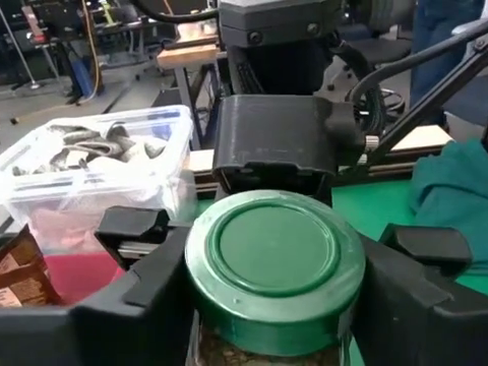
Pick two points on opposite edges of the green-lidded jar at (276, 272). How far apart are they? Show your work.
True size ≈ 4.2 cm
Endpoints: (186, 248), (357, 295)
Size in pixels = sqrt((357 - 186)^2 + (295 - 248)^2) = 177 px
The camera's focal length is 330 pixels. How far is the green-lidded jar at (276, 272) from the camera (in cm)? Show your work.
Depth = focal length * true size / size in pixels = 330 * 4.2 / 177 = 7.8 cm
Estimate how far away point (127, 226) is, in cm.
16.4
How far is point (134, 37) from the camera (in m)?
5.068
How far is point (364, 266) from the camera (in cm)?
7.8
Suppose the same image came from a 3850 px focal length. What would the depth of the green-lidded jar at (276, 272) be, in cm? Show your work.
Depth = focal length * true size / size in pixels = 3850 * 4.2 / 177 = 91.4 cm
